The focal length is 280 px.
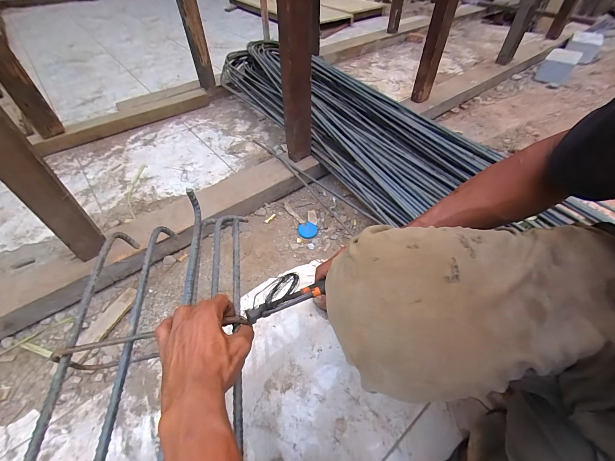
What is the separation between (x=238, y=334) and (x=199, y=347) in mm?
52

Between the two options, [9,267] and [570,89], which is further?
[570,89]

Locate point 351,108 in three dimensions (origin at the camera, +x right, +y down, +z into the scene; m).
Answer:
(0.156, -0.438, 1.001)

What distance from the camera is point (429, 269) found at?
167 mm

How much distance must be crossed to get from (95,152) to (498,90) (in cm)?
177.1

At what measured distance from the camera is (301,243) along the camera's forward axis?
2.471ft

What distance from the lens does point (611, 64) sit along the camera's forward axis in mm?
1498

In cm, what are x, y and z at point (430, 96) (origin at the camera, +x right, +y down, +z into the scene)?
(50.0, -54.6, 113.6)

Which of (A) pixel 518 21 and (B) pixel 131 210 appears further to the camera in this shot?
(A) pixel 518 21

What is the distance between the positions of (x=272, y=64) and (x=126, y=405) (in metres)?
1.14

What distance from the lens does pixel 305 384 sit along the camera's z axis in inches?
20.61

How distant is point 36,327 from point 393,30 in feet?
7.27

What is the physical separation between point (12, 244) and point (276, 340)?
0.75 metres

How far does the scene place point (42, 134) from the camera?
92.4 cm

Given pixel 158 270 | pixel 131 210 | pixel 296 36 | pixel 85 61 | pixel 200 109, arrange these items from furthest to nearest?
1. pixel 85 61
2. pixel 200 109
3. pixel 131 210
4. pixel 158 270
5. pixel 296 36

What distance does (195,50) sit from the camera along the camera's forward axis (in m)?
1.05

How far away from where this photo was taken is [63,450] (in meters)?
0.46

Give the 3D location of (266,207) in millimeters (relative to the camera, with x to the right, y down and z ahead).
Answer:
(-122, -67, 821)

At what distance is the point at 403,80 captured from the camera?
1.40 meters

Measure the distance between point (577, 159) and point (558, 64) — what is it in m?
1.68

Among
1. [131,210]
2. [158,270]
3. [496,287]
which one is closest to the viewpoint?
[496,287]

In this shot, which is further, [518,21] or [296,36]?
[518,21]

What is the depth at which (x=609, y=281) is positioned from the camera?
21.3 centimetres
